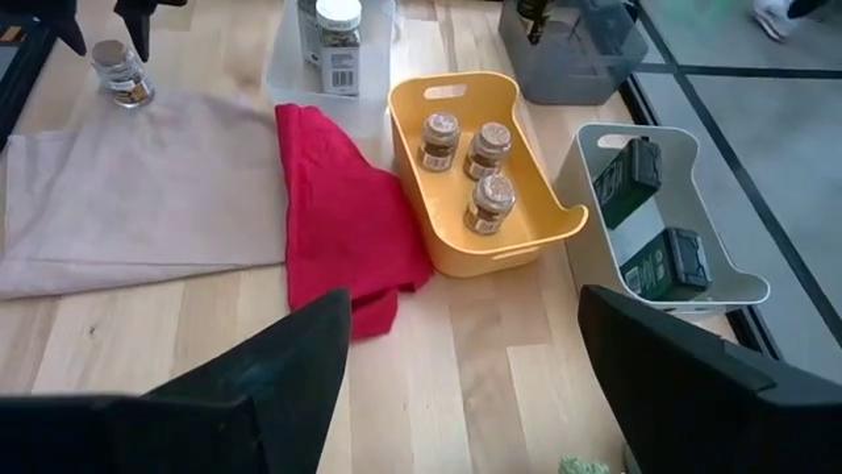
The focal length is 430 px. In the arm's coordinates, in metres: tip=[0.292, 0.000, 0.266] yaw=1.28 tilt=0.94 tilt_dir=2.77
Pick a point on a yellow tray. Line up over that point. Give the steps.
Yellow tray: at (471, 94)
Going straight down, the gripper lands at: (391, 446)
Offset right in the image ≈ 0.065 m
Offset up in the image ≈ 0.326 m
Image right, in the arm's axes = (cos(yaw), sin(yaw)) = (cos(1.28), sin(1.28)) = (0.287, 0.958)
Image up, in the arm's axes = (-sin(yaw), cos(yaw)) = (-0.958, 0.287)
Move = offset right × image right + offset up × image up = 0.065 × (0.287, 0.958) + 0.326 × (-0.958, 0.287) = (-0.294, 0.156) m
Target = tip + move = (0.292, 0.000) + (-0.294, 0.156) = (-0.002, 0.156) m
Distance to move = √((-0.294)² + 0.156²) = 0.333 m
Lined up before the move (within 0.02 m)? 0.333 ≥ 0.02, so no
